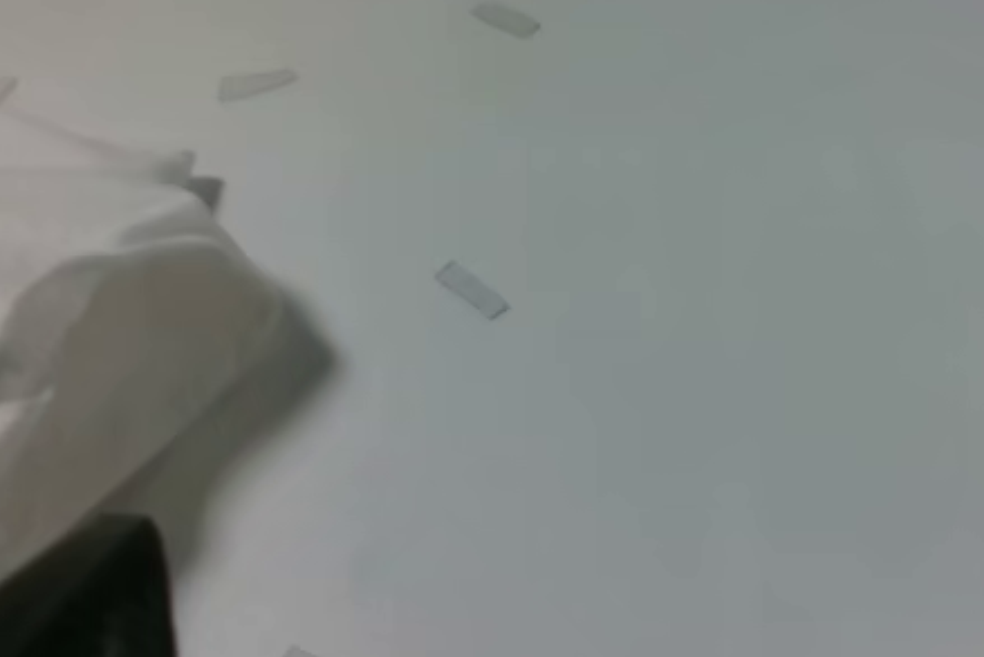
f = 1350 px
Query: In 3D, how far are the fingertips from the shirt at (61, 348)? Measure in millimeters. Use a full sentence.
Result: The gap between the jaw tips and the shirt at (61, 348) is about 285mm.
